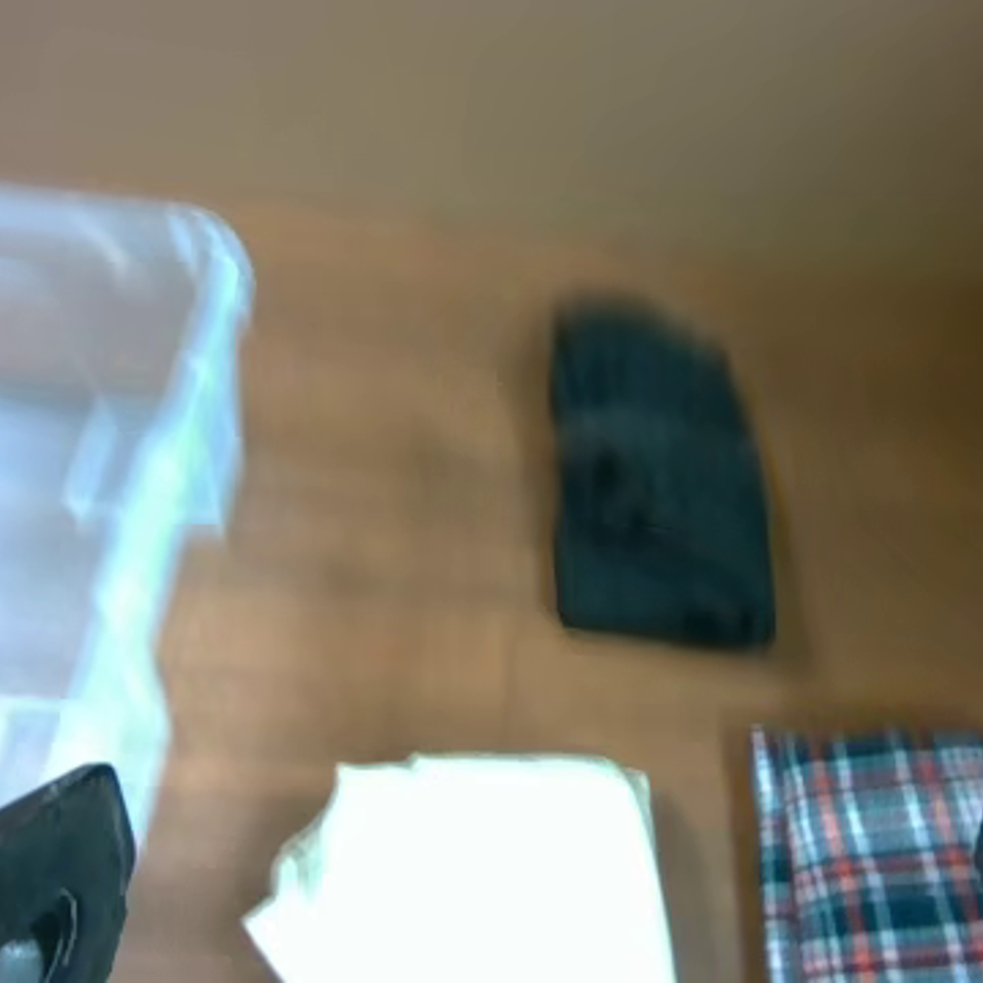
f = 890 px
Lining up the fingers on the white cloth at pixel [465, 872] means moving them 4 cm to the left and 20 cm down.
Lining my fingers up with the plaid cloth at pixel [866, 801] takes a sideways move of 13 cm to the right.
The plaid cloth at pixel [866, 801] lies ahead of the gripper tips, along the gripper axis, by 23 cm.
The white cloth at pixel [465, 872] lies ahead of the gripper tips, along the gripper axis, by 17 cm.
